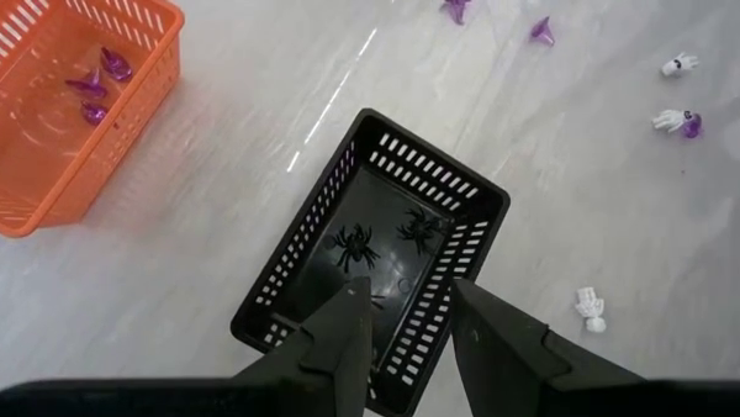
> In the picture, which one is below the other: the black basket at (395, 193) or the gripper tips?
The gripper tips
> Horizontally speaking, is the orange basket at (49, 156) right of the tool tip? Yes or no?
No
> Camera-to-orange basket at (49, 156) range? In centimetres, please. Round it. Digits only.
25
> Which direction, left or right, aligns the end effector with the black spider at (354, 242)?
left
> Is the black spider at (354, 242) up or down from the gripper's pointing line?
down
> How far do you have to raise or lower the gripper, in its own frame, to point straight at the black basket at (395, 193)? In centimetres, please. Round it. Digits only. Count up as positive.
-2
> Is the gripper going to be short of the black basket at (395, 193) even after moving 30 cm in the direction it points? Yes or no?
No
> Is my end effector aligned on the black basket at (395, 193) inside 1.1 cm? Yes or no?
No
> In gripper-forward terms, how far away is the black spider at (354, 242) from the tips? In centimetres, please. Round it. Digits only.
17
